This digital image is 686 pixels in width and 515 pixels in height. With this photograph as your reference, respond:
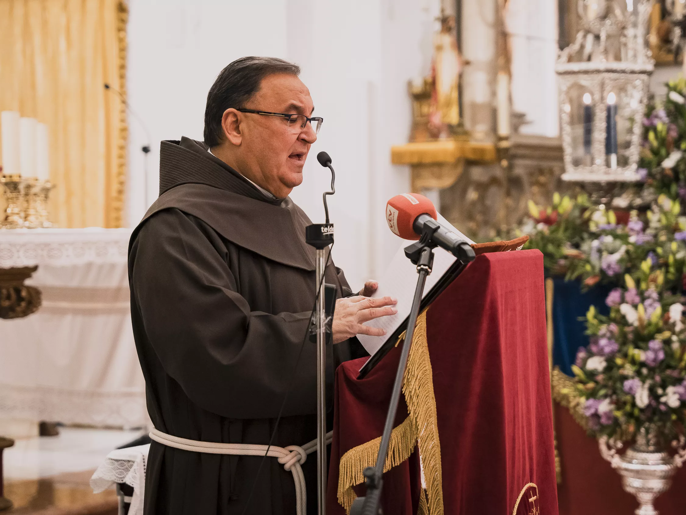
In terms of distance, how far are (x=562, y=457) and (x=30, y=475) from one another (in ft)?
10.4

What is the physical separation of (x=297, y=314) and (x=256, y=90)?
61 cm

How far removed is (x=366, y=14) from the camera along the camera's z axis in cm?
592

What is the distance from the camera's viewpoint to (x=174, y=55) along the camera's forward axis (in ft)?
23.7

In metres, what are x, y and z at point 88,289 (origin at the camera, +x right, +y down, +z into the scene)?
(-1.97, 0.25, 6.76)

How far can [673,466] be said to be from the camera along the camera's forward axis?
12.0 feet

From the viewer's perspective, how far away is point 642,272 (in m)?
3.68

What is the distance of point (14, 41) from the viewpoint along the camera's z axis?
25.5 feet

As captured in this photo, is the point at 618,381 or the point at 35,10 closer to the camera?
the point at 618,381

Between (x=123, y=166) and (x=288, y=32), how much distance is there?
2.25 m

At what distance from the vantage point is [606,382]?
367cm

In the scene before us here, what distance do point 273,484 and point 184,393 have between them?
32cm

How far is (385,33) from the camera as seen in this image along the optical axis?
5880mm

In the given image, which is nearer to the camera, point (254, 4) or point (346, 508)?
point (346, 508)

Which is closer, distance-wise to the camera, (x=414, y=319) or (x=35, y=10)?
(x=414, y=319)

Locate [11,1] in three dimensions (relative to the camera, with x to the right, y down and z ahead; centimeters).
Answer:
(-293, -226, 778)

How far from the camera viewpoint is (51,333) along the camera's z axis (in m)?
6.72

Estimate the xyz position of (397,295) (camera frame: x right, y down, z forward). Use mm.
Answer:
(127, 88, 2006)

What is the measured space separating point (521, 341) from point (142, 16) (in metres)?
6.31

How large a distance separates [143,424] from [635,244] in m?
4.04

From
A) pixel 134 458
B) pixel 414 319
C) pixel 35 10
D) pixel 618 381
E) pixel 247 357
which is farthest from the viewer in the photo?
pixel 35 10

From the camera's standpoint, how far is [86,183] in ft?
25.2

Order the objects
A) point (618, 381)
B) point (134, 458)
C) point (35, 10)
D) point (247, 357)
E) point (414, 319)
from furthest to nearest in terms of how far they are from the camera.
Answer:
point (35, 10), point (618, 381), point (134, 458), point (247, 357), point (414, 319)
